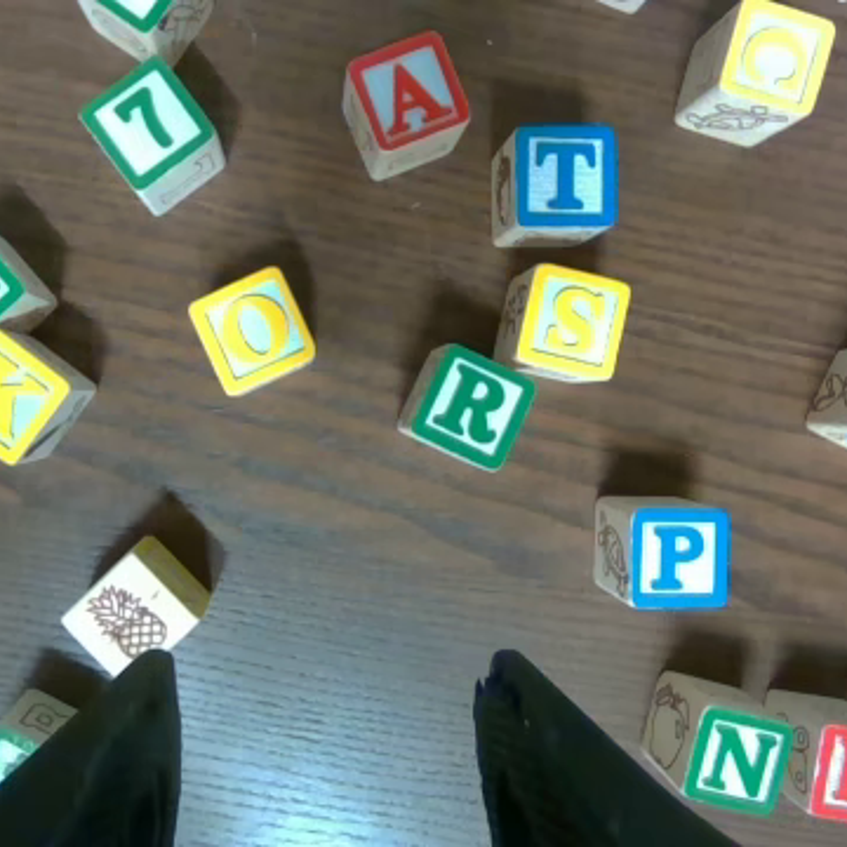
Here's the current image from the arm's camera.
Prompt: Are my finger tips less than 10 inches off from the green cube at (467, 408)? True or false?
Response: True

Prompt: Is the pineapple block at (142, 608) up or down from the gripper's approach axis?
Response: Down

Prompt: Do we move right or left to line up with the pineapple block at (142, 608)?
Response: Left

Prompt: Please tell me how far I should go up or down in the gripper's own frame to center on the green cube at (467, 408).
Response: 0.9 inches down

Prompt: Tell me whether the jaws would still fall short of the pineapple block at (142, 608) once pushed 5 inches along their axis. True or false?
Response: False

